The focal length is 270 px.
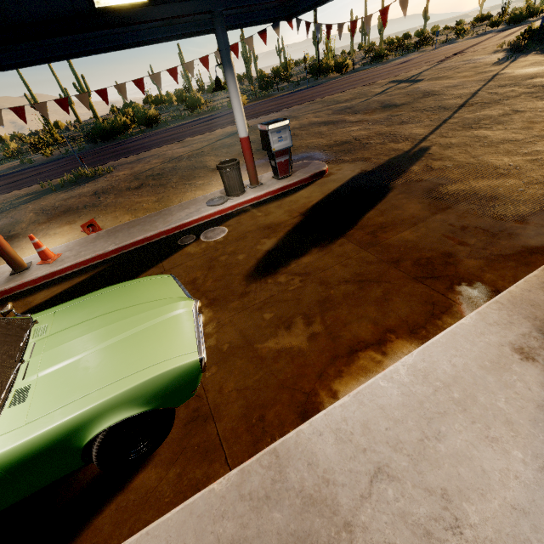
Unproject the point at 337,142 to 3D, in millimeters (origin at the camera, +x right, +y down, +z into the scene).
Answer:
(2574, -5130, 10766)

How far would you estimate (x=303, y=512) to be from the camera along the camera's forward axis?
2.09 m

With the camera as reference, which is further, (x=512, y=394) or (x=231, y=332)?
(x=231, y=332)

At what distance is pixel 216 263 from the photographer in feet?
18.1

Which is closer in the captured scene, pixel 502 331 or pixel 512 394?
pixel 512 394

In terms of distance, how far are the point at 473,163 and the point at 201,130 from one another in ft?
51.2

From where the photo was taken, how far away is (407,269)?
14.2 ft

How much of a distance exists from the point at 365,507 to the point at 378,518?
0.33ft

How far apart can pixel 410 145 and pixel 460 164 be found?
226 centimetres

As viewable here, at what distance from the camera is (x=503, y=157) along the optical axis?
23.2 ft

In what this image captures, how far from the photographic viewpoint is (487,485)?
6.63ft

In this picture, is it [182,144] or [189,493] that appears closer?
[189,493]

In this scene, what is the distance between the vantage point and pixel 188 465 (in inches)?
105

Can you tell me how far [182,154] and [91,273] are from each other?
9.31 m

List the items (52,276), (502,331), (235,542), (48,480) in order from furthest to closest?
(52,276) > (502,331) > (48,480) > (235,542)

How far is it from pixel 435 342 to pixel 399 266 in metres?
1.69

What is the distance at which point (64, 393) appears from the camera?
2.42 metres

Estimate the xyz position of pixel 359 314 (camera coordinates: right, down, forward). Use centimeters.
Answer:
(122, 59, 381)

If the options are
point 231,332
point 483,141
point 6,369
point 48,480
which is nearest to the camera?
point 48,480

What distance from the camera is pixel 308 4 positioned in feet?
25.3

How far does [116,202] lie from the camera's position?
32.0ft

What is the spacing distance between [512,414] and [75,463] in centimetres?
386

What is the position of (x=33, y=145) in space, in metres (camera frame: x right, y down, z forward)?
(-24.27, -12.85, 27.69)
